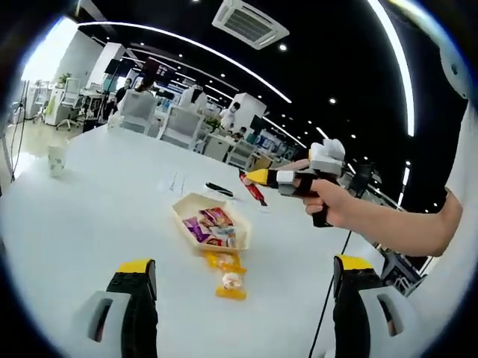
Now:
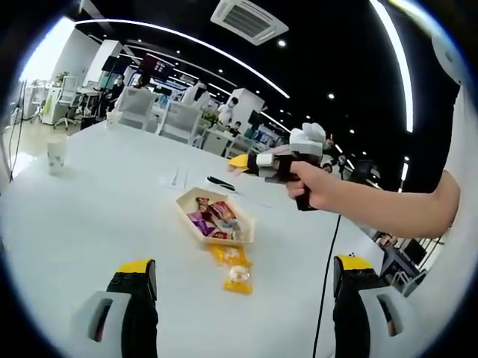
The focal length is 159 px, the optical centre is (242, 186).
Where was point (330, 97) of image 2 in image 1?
[332, 101]
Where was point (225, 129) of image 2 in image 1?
[227, 134]
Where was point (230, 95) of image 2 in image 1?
[232, 99]
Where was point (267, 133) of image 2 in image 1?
[269, 138]
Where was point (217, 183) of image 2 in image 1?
[216, 189]
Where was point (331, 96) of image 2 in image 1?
[332, 101]
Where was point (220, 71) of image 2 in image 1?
[222, 75]
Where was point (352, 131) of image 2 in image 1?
[353, 136]
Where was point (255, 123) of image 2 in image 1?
[257, 128]
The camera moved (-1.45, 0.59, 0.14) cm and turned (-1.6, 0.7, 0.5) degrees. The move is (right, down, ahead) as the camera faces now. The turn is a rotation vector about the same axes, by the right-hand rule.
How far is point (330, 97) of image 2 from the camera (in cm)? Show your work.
In image 1: (332, 101)
Lens distortion: too large to triangulate
Depth ≈ 309.2 cm
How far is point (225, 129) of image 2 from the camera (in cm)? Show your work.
In image 1: (227, 134)
Lens distortion: small
Without the rotation = (227, 134) rotated by (1.6, -0.7, -0.5) degrees = (224, 129)
Parallax in x = 224 − 225 = -1 px, too small to triangulate
Depth ≈ 354.6 cm
